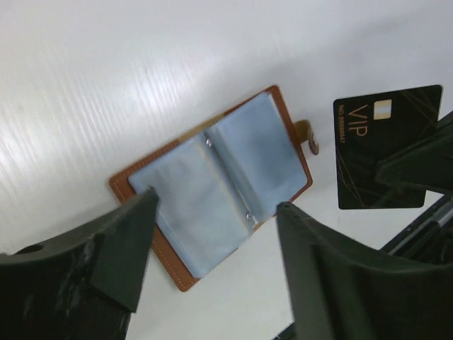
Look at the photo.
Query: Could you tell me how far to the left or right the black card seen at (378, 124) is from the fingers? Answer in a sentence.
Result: It comes to 9.8 cm to the right.
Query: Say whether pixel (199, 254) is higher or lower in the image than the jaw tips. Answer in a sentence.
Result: Pixel (199, 254) is lower in the image.
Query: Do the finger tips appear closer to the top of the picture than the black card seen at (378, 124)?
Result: No.
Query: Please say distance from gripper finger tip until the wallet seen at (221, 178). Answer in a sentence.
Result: I'd put it at 7.4 cm.
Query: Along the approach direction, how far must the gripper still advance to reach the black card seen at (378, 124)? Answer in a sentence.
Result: That'd be 4.9 cm.
